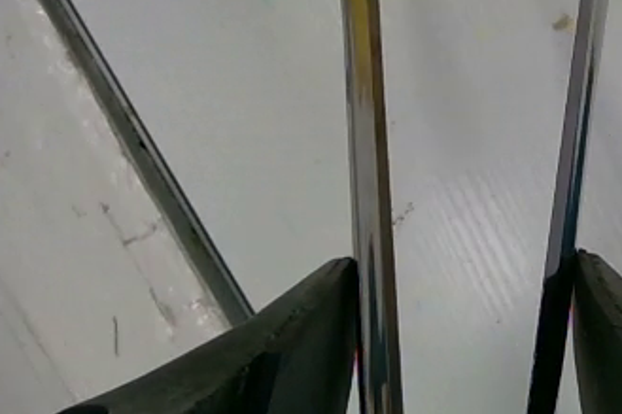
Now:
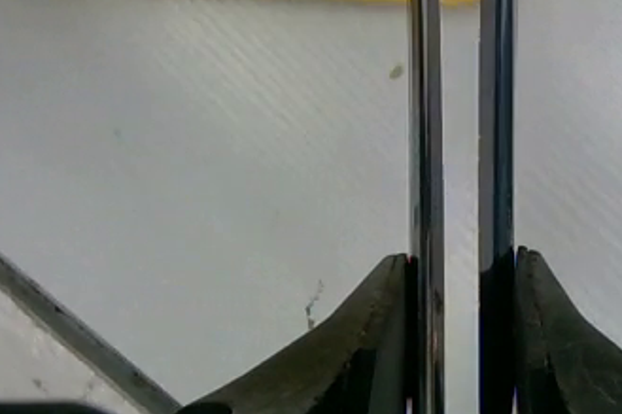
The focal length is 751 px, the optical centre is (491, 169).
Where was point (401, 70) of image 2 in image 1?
[567, 23]
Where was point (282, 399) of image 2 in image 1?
on the gripper
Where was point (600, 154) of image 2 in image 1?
out of view
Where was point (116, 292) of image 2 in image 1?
[210, 146]
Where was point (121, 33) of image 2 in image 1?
out of view
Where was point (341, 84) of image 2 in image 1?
[503, 16]
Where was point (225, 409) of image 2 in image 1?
on the gripper
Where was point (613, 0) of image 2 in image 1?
out of view
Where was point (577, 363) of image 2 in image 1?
on the gripper
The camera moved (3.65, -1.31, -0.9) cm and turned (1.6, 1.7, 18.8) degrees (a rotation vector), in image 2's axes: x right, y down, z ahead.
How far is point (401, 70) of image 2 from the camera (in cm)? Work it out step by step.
Same point in image 1: (567, 23)
Lens distortion: small
Corrected for the turn = (567, 23) rotated by (-1.6, -1.7, -18.8) degrees = (497, 32)
Parallax in x = 497 - 401 = 96 px
Pixels from centre = 497 - 491 = 6 px
Depth = (focal length * move right - pixels from centre * move ahead) / parallax = (751 * 3.65 - 6 * (-0.9)) / 96 = (2741.15 - (-5.4)) / 96 = 2746.55 / 96 = 28.6 cm
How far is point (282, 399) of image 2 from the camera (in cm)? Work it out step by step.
Same point in image 1: it moves with the camera, so can't triangulate
Estimated depth ~ 7.8 cm
